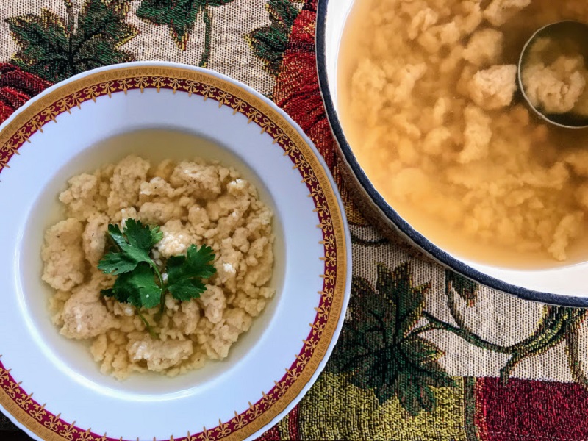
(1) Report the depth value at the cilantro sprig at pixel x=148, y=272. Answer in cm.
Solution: 47.6 cm
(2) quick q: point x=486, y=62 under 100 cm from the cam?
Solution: Yes
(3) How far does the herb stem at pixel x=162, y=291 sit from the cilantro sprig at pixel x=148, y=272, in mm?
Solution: 15 mm
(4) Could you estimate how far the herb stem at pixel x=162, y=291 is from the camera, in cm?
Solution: 48.1 cm
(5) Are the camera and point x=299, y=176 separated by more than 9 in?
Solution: Yes
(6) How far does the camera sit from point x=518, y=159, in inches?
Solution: 18.9 in
